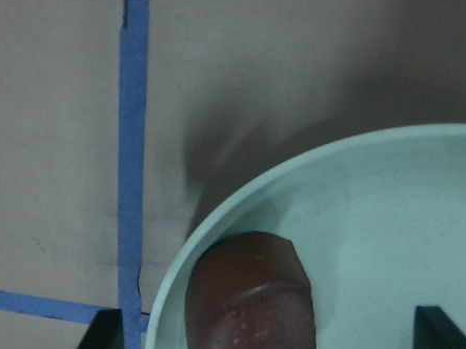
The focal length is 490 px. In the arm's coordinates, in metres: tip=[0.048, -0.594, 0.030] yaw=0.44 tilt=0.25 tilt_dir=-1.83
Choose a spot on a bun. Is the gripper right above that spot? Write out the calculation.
Bun: at (251, 308)
Where the gripper would land: (265, 320)
Gap right in the picture ≈ -0.004 m
Gap up in the picture ≈ 0.013 m
Picture right, in the arm's axes = (cos(yaw), sin(yaw)) = (cos(0.44), sin(0.44)) = (0.905, 0.426)
Picture up, in the arm's axes = (-sin(yaw), cos(yaw)) = (-0.426, 0.905)
Move = gap right × picture right + gap up × picture up = -0.004 × (0.905, 0.426) + 0.013 × (-0.426, 0.905) = (-0.009, 0.010) m
Goal = tip + move = (0.048, -0.594) + (-0.009, 0.010) = (0.039, -0.584) m
Length of the move = √((-0.009)² + 0.010²) = 0.013 m
Lined up (within 0.02 m)? 0.013 < 0.02, so yes
